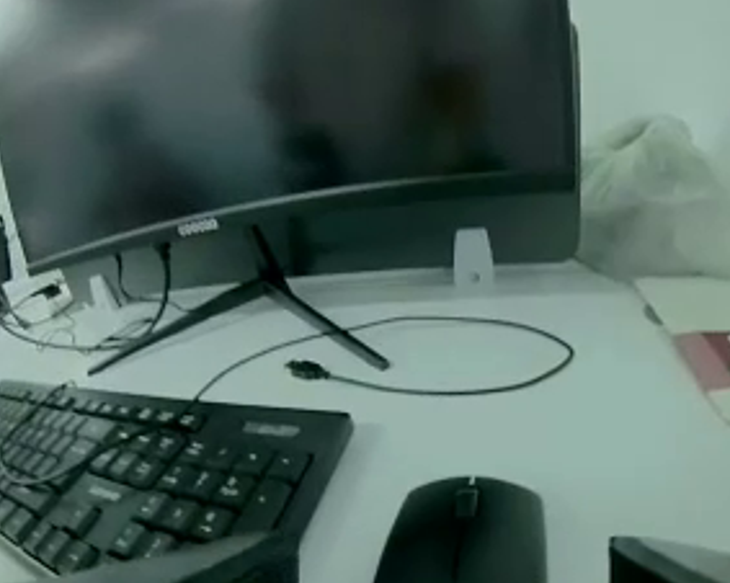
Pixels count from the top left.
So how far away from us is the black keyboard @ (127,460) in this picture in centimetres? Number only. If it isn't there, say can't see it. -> 19.2
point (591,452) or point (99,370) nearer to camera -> point (591,452)
